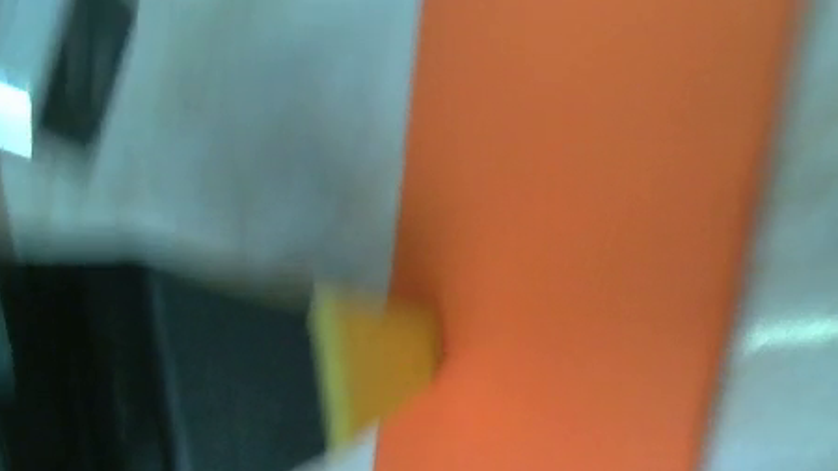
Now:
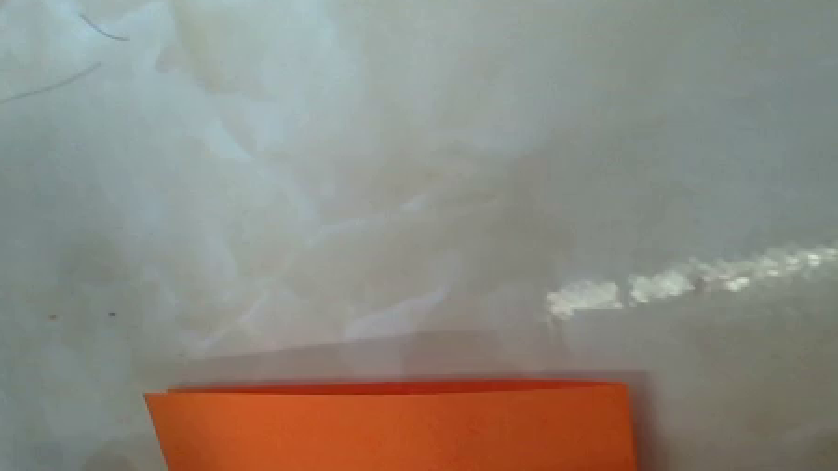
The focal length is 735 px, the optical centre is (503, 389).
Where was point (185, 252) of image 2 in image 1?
[363, 92]
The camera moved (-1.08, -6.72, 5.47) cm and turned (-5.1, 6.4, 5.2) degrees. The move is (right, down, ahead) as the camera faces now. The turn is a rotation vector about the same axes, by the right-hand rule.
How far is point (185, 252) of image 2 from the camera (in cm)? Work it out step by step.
Match in image 1: (363, 92)
Lens distortion: small
Corrected for the turn = (363, 92) rotated by (5.1, -6.4, -5.2) degrees = (236, 21)
Parallax in y = 21 - 252 = -231 px
Pixels from centre = 21 - 389 = -368 px
Depth = (focal length * move down - pixels from centre * move ahead) / parallax = (735 * (-6.72) - (-368) * 5.47) / (-231) = (-4939.2 - (-2012.96)) / (-231) = -2926.24 / (-231) = 12.7 cm
